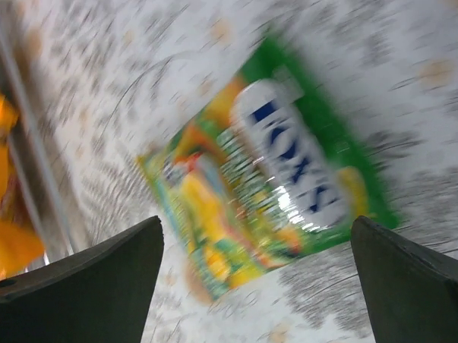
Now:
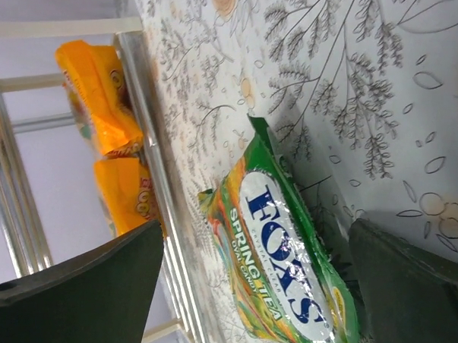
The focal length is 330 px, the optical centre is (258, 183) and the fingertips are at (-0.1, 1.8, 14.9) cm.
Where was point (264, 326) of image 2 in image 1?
[254, 255]
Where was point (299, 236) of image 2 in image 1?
[310, 129]
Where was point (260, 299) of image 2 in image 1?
[256, 216]
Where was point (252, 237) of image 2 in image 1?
[255, 147]
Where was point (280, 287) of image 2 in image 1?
[291, 186]
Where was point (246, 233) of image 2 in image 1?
[248, 145]
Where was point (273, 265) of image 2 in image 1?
[284, 165]
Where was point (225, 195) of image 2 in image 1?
[209, 124]
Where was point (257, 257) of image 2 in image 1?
[265, 164]
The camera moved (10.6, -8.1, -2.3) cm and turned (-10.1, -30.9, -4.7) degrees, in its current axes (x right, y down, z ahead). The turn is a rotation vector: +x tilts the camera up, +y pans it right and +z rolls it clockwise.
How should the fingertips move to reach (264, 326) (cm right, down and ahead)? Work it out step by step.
In image 1: (254, 255)
Lens distortion: small
With the camera's turn undone = (254, 255) rotated by (10.1, 30.9, 4.7) degrees = (443, 208)
Parallax in x = 443 - 264 = 179 px
Pixels from centre = 443 - 258 = 185 px
Depth = (focal length × move right - pixels from centre × move ahead) / parallax = (330 × 10.6 - 185 × (-2.3)) / 179 = (3498 - (-425.5)) / 179 = 3923.5 / 179 = 21.9 cm
Right of the camera = (x - centre x) × depth / focal length = (264 - 258) × 21.9 / 330 = 0.4 cm
Down from the camera = (y - centre y) × depth / focal length = (326 - 183) × 21.9 / 330 = 9.5 cm
Offset = (right, down, depth) - fingertips = (0.4, 9.5, 21.9) - (-0.1, 1.8, 14.9) = (0.5, 7.7, 7.0) cm
Would closing now pinch that exact spot? no
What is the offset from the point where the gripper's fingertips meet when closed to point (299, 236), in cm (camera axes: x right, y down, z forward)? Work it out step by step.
In image 1: (310, 129)
Lens distortion: small
With the camera's turn undone = (310, 129) rotated by (10.1, 30.9, 4.7) degrees = (554, 54)
Parallax in x = 554 - 299 = 255 px
Pixels from centre = 554 - 258 = 296 px
Depth = (focal length × move right - pixels from centre × move ahead) / parallax = (330 × 10.6 - 296 × (-2.3)) / 255 = (3498 - (-680.8)) / 255 = 4178.8 / 255 = 16.4 cm
Right of the camera = (x - centre x) × depth / focal length = (299 - 258) × 16.4 / 330 = 2.0 cm
Down from the camera = (y - centre y) × depth / focal length = (236 - 183) × 16.4 / 330 = 2.6 cm
Offset = (right, down, depth) - fingertips = (2.0, 2.6, 16.4) - (-0.1, 1.8, 14.9) = (2.1, 0.8, 1.5) cm
Would closing now pinch that exact spot? maybe
